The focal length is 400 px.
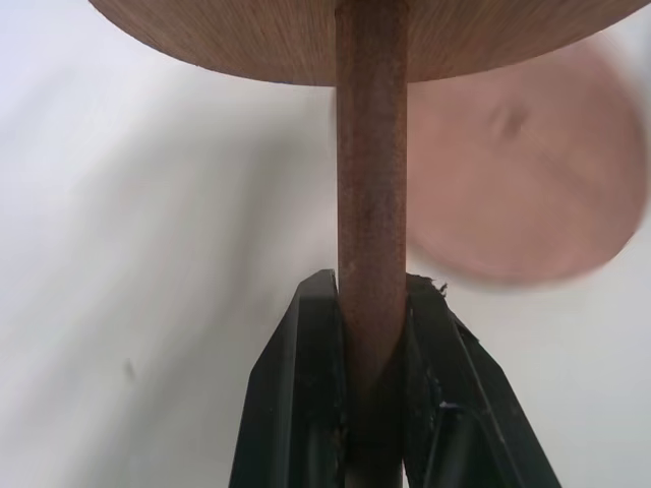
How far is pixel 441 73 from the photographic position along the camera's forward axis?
0.386 ft

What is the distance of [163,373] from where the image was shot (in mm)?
148

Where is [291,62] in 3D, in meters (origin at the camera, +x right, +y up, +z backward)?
(-0.009, 0.048, -0.105)

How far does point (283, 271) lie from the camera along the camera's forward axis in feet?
0.54

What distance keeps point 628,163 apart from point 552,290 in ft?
0.24

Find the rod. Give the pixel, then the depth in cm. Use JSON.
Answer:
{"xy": [371, 204], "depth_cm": 7.1}

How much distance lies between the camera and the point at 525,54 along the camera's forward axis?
0.335ft

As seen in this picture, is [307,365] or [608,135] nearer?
[307,365]

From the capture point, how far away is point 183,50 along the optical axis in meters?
0.10

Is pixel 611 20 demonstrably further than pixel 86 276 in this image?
No

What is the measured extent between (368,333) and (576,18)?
7.6 cm

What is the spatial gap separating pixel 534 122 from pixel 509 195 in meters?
0.04

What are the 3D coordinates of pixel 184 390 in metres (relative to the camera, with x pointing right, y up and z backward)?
(-0.052, -0.054, -0.147)

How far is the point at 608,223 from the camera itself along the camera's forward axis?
17.5cm

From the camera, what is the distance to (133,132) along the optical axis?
0.17 m

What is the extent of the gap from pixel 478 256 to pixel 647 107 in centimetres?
14.0

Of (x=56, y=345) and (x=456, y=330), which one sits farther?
(x=56, y=345)

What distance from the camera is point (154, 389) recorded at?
0.15 meters
